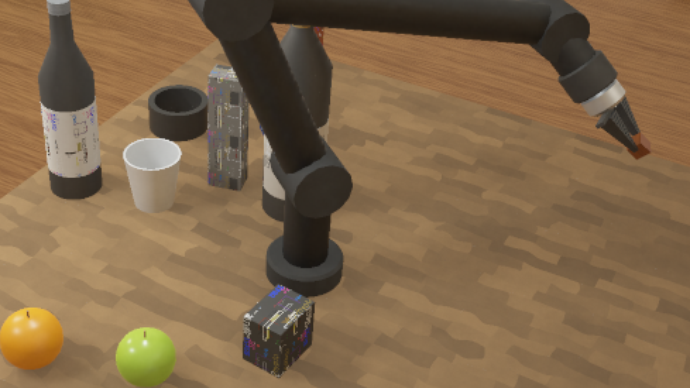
Q: How far are the box at [227, 129] and the cup at [153, 184] from each other? Tell me briefly.
A: Roughly 0.4 feet.
Q: What's the depth to the box at [227, 129]? Tell me briefly.
A: About 4.7 feet.
Q: Report the point-to-point distance between the spot at pixel [234, 175] and the spot at pixel [273, 59]. Tell me briefly.
A: Straight line: 1.3 feet.
